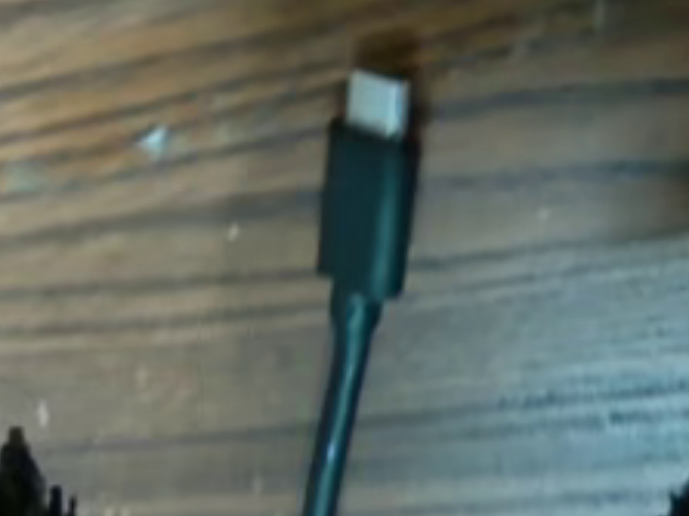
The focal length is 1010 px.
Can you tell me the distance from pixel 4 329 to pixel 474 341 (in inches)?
2.83

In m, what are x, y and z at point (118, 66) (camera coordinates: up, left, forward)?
(0.025, 0.029, 0.131)

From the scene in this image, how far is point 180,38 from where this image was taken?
126 millimetres

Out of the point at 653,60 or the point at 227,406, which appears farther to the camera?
the point at 227,406

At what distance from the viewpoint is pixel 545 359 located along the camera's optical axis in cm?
13.2

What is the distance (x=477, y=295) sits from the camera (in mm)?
130

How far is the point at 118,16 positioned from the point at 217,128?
0.75 inches

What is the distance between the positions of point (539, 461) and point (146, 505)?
63mm

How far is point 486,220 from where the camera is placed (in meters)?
0.12

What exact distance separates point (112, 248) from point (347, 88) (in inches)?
1.72

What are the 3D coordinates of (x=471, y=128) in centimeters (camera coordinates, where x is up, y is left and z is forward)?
(1.6, -1.5, 12.1)

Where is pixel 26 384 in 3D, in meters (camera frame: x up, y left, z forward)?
(-0.019, 0.049, 0.160)

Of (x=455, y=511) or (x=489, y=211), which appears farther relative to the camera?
(x=455, y=511)

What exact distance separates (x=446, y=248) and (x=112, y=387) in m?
0.06

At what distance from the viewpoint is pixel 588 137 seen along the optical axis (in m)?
0.12

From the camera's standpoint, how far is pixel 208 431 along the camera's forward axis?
0.503 ft

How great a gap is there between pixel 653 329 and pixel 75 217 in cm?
8.0

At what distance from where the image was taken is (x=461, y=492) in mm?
145

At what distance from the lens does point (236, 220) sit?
13.6 cm

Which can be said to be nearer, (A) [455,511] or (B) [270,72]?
(B) [270,72]

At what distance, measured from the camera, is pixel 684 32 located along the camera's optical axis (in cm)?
10.9
